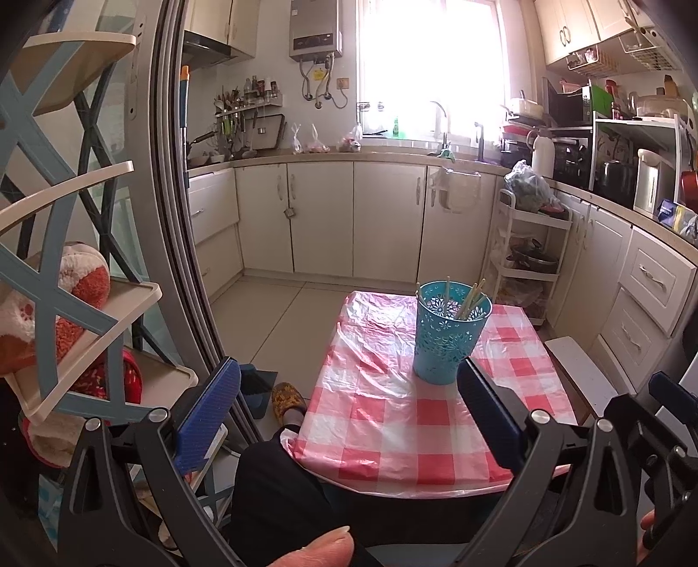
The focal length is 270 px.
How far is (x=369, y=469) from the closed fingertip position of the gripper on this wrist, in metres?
0.285

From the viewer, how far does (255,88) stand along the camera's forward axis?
1494mm

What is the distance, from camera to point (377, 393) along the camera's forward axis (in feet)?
1.443

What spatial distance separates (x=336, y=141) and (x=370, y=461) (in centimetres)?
184.2

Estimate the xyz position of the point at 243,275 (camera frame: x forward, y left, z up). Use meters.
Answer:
(1.739, 0.705, 0.055)

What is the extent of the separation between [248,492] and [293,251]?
1412 millimetres

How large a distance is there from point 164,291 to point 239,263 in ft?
4.387

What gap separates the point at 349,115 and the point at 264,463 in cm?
191.4

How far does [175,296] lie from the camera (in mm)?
384

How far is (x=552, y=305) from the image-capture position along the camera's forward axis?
1089 millimetres

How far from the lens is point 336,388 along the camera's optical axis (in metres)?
0.447

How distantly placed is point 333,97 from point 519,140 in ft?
4.111

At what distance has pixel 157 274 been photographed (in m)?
0.370

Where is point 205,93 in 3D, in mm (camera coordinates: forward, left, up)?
(1486, 1107, 1481)

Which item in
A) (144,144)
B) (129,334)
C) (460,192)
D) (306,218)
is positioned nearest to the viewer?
(144,144)

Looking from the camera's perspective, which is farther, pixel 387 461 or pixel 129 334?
pixel 129 334

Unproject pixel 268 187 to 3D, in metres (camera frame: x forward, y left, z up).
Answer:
(1.403, 0.440, 0.543)

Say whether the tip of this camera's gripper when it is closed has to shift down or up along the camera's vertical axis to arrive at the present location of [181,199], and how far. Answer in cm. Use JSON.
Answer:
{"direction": "up", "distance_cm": 17.3}

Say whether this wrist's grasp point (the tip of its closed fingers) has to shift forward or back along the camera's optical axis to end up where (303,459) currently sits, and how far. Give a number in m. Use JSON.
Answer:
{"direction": "forward", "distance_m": 0.186}

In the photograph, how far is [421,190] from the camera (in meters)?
1.255

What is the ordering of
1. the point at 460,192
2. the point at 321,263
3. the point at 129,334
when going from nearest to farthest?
the point at 129,334, the point at 460,192, the point at 321,263

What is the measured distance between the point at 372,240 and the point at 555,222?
37.60 inches

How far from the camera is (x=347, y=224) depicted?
1.427 m

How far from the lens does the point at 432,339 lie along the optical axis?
0.411m

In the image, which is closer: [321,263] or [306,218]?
[306,218]

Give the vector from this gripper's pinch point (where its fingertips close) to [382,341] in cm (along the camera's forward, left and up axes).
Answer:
(43.2, -7.7, -9.0)

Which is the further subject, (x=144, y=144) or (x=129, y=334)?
(x=129, y=334)
